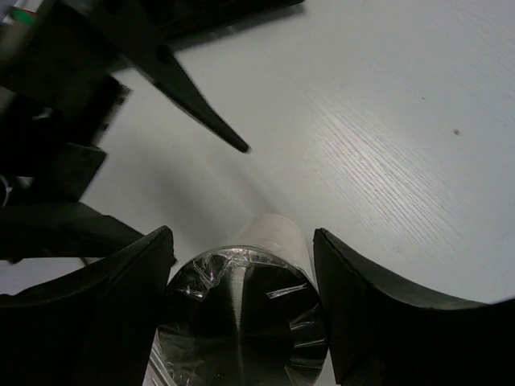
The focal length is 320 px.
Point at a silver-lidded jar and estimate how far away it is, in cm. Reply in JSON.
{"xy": [242, 323], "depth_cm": 12.3}
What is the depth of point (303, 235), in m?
0.412
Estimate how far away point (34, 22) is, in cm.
12.3
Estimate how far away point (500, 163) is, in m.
0.355
